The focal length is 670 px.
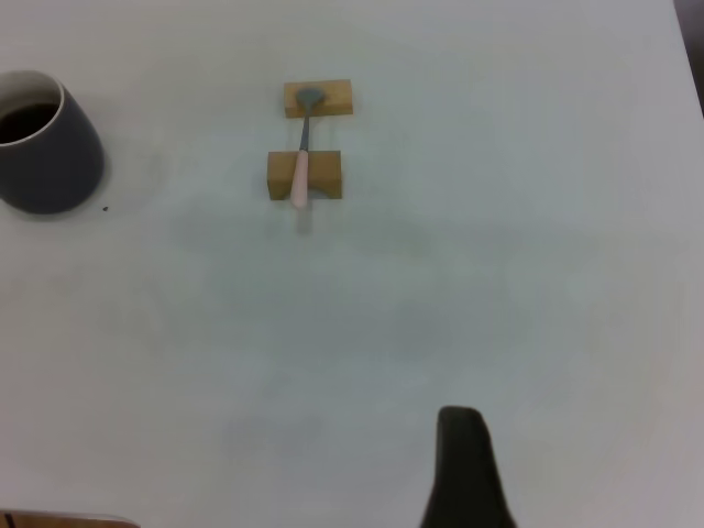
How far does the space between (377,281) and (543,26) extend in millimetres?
302

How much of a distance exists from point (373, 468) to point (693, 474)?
0.197m

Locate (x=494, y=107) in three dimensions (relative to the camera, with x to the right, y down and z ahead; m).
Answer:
(0.123, -0.136, 0.562)

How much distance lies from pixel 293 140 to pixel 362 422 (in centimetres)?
24.1

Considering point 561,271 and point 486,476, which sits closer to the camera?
point 486,476

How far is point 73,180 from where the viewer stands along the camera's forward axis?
1.653 ft

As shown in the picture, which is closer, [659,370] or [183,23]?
[659,370]

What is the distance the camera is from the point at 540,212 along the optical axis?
0.511m

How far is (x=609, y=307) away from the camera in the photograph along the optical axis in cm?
47.2

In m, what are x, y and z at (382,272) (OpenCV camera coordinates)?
(0.026, 0.002, 0.487)

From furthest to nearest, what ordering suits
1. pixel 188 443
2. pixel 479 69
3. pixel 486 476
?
pixel 479 69
pixel 188 443
pixel 486 476

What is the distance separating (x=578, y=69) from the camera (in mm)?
582

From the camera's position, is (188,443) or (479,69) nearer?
(188,443)

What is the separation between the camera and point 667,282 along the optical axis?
481mm

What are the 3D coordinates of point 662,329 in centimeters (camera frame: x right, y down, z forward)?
(21.7, 4.1, 46.4)

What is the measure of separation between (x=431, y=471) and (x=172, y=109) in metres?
0.359

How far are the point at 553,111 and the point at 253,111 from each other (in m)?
0.250

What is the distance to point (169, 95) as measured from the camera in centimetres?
57.1

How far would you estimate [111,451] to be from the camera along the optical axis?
0.428 m

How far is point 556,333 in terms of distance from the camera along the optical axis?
1.516 feet

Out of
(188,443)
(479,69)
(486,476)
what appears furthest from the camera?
(479,69)

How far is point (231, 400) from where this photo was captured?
0.442 meters

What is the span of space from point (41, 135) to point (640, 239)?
1.418 ft
